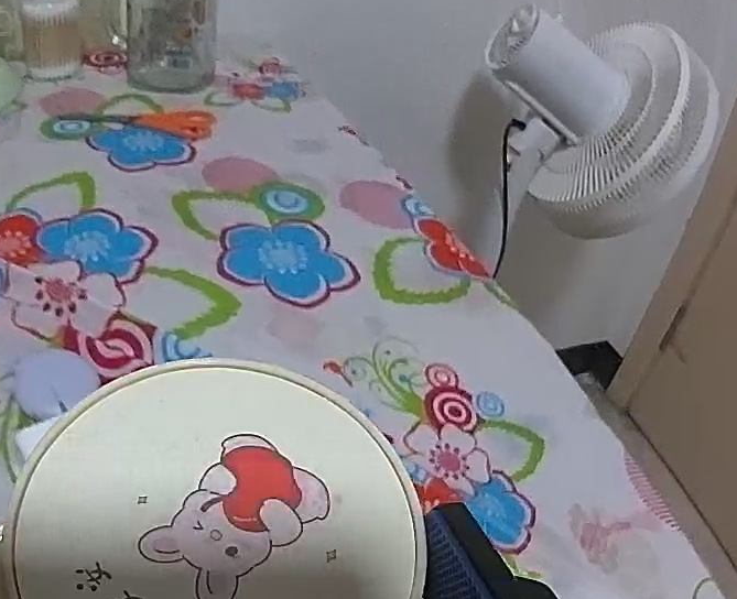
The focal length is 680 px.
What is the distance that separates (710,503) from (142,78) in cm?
130.1

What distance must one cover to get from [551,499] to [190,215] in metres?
0.267

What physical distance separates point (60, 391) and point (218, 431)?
0.180 metres

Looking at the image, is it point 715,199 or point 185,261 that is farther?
point 715,199

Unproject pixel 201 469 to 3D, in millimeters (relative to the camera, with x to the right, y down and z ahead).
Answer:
(-29, 30, 113)

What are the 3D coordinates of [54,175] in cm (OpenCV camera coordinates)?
(-21.0, -8.8, 42.2)

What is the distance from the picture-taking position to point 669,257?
51.72 inches

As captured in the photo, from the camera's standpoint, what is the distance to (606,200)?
71.2cm

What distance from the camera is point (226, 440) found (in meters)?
0.118

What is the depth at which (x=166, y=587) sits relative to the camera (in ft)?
0.324

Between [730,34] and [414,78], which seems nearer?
[414,78]

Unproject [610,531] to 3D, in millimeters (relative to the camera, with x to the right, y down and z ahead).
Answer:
(114, 100, 282)

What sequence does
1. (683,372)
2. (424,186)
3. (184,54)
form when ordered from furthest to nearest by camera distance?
1. (683,372)
2. (424,186)
3. (184,54)

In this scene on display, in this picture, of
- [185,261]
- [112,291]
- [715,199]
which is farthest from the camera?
[715,199]

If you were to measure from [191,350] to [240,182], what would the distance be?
0.176 meters

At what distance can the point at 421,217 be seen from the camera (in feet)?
1.508

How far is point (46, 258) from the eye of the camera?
1.151ft

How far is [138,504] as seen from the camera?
4.19 inches

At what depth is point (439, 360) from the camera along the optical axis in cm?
34.7

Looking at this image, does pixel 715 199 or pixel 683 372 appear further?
pixel 683 372

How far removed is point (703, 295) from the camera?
1.224 meters

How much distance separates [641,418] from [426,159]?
0.839 meters

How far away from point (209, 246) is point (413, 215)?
147 millimetres
